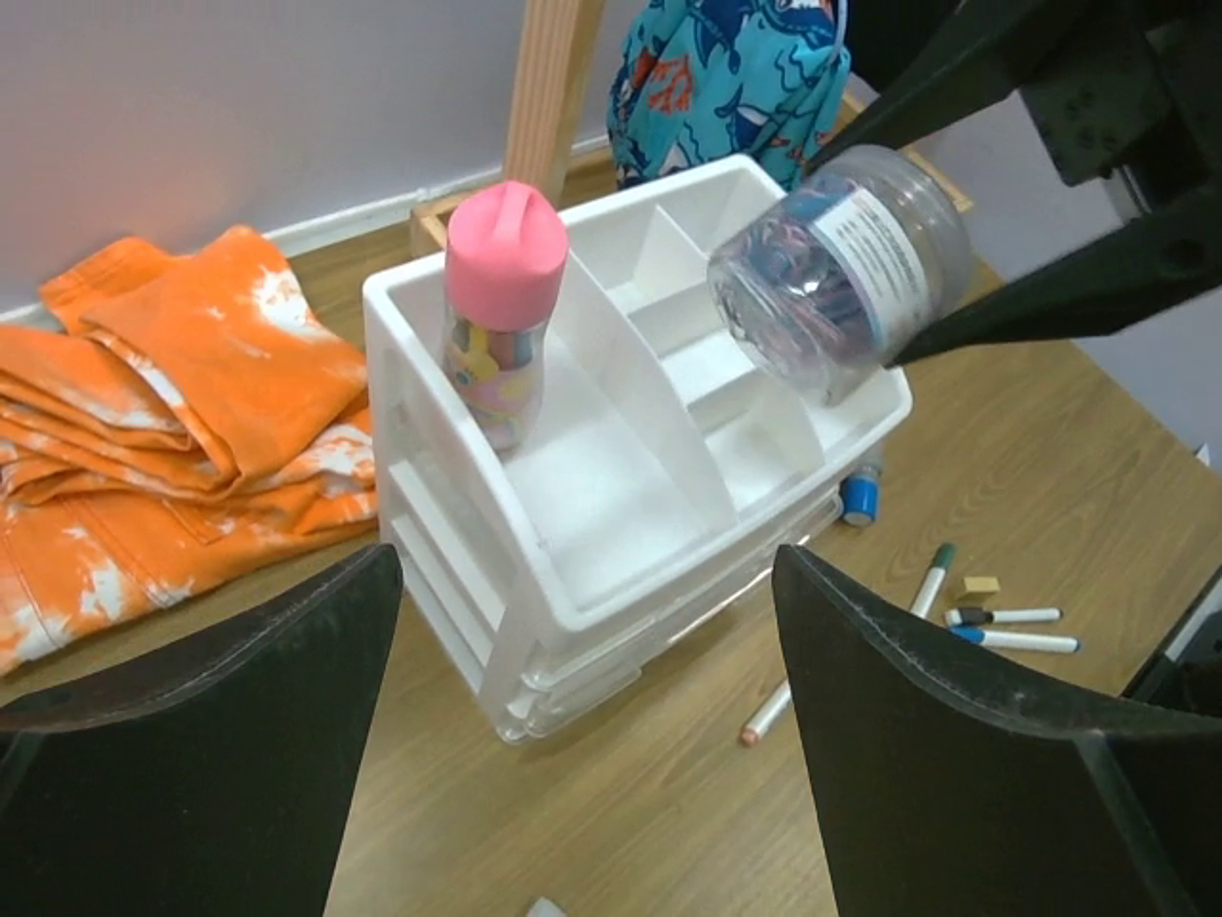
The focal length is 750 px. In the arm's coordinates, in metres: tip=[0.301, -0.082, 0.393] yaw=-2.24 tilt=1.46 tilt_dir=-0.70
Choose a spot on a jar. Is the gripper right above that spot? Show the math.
Jar: pixel (841, 268)
Going straight down, the gripper lands at: (480, 825)
Gap right in the image ≈ 0.067 m
Gap up in the image ≈ 0.089 m
Image right, in the arm's axes = (cos(yaw), sin(yaw)) = (cos(-2.24), sin(-2.24)) = (-0.620, -0.784)
Image up, in the arm's axes = (-sin(yaw), cos(yaw)) = (0.784, -0.620)
Move = gap right × image right + gap up × image up = 0.067 × (-0.620, -0.784) + 0.089 × (0.784, -0.620) = (0.028, -0.108) m
Goal = tip + move = (0.301, -0.082) + (0.028, -0.108) = (0.329, -0.190) m
Distance to move = √(0.028² + (-0.108)²) = 0.112 m
Lined up (within 0.02 m)? 0.112 ≥ 0.02, so no
